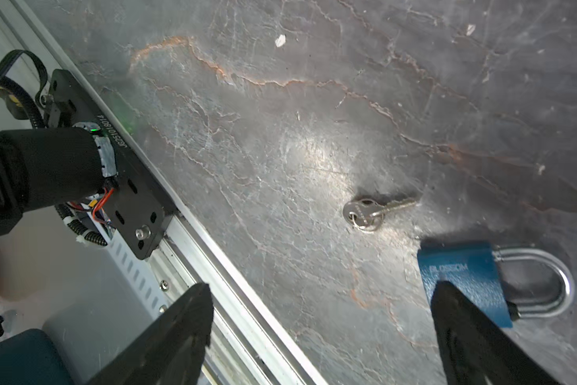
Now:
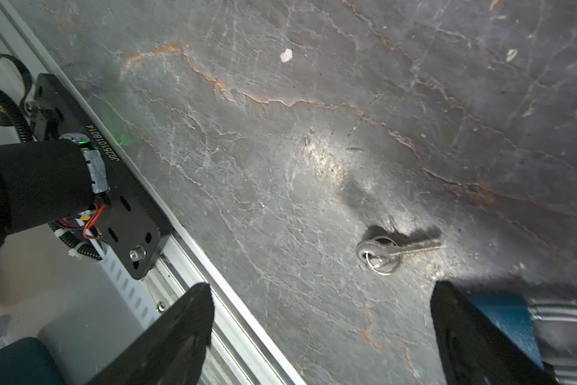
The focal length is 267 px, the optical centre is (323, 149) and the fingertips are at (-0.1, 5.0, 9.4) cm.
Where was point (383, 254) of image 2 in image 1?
[367, 214]
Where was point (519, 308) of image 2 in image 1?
[485, 252]
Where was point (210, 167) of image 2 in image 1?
[212, 147]
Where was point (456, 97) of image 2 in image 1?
[426, 69]
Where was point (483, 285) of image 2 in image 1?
[455, 237]
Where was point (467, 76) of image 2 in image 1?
[435, 49]
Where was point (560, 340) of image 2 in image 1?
[523, 282]
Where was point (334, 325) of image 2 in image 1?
[325, 288]
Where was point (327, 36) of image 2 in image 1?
[315, 22]
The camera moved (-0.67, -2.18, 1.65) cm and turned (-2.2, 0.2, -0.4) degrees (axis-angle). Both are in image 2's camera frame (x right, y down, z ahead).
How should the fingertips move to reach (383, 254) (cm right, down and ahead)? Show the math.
Match in image 1: (367, 214)
Lens distortion: small
Without the rotation = (367, 214) rotated by (2.2, -0.2, 0.4) degrees = (365, 204)
Shift in y = 204 - 254 = -50 px
Pixels from centre = 204 - 149 = 55 px
Depth = (focal length · move down - pixels from centre · move ahead) / shift = (267 · (-2.18) - 55 · 1.65) / (-50) = (-582.06 - 90.75) / (-50) = -672.81 / (-50) = 13.5 cm
Right of the camera ≈ 3.1 cm
Down from the camera ≈ 5.0 cm
From the fingertips = (right, down, depth) - fingertips = (3.1, 5.0, 13.5) - (-0.1, 5.0, 9.4) = (3.2, 0.0, 4.1) cm
Is that point where the fingertips would close? no
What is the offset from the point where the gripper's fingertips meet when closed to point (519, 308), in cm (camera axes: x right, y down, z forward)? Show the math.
Match in image 1: (485, 252)
Lens distortion: small
Without the rotation = (485, 252) rotated by (2.2, -0.2, 0.4) degrees = (481, 241)
Shift in y = 241 - 308 = -67 px
Pixels from centre = 241 - 149 = 92 px
Depth = (focal length · move down - pixels from centre · move ahead) / shift = (267 · (-2.18) - 92 · 1.65) / (-67) = (-582.06 - 151.8) / (-67) = -733.86 / (-67) = 11.0 cm
Right of the camera ≈ 8.1 cm
Down from the camera ≈ 6.1 cm
From the fingertips = (right, down, depth) - fingertips = (8.1, 6.1, 11.0) - (-0.1, 5.0, 9.4) = (8.2, 1.1, 1.6) cm
Is that point where the fingertips would close? no
